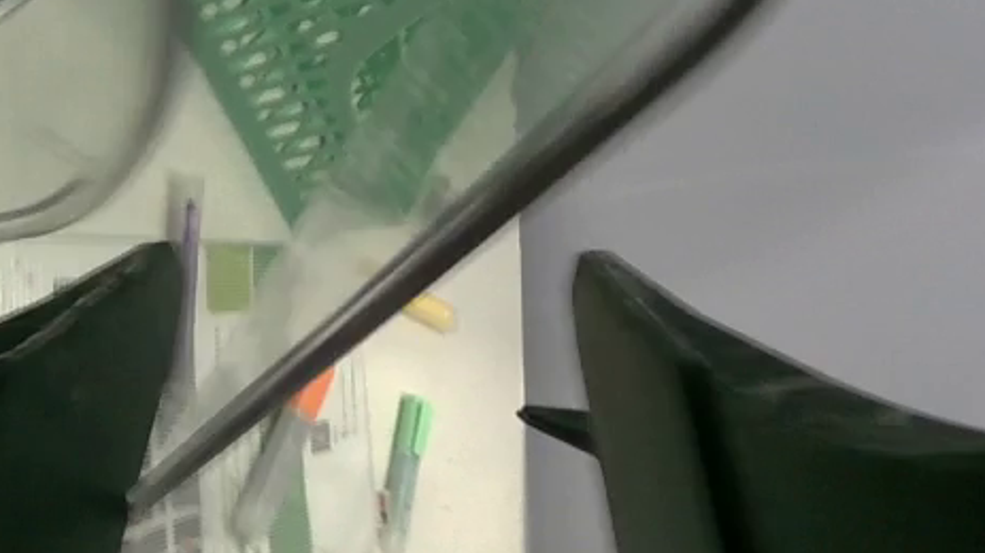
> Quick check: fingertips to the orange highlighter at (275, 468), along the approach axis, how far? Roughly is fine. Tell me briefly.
10 centimetres ahead.
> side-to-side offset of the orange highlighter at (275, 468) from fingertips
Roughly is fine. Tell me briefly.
For the orange highlighter at (275, 468): 7 centimetres to the left.
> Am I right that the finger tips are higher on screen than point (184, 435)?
Yes.
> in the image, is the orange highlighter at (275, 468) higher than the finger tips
No.
